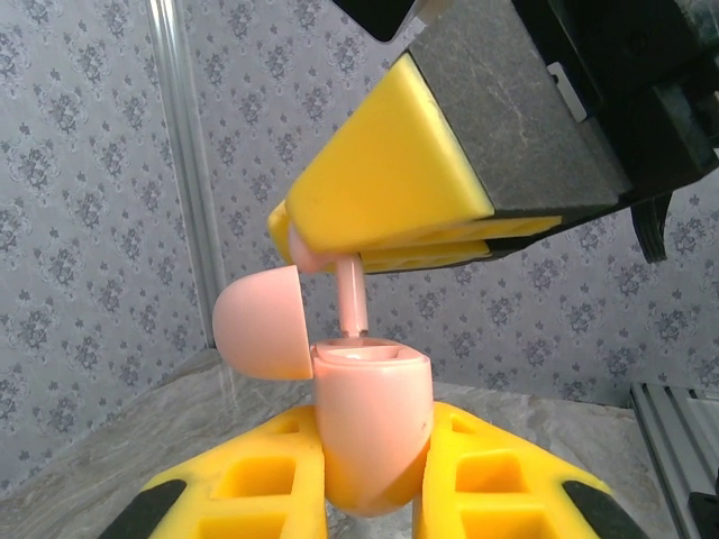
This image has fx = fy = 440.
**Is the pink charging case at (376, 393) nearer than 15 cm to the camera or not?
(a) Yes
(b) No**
a

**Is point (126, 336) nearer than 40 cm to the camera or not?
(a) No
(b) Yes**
a

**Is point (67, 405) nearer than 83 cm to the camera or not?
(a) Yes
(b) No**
a

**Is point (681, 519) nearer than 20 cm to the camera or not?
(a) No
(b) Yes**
a

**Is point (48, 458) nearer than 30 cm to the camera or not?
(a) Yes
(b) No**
b

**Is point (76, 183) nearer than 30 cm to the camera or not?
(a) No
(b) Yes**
a

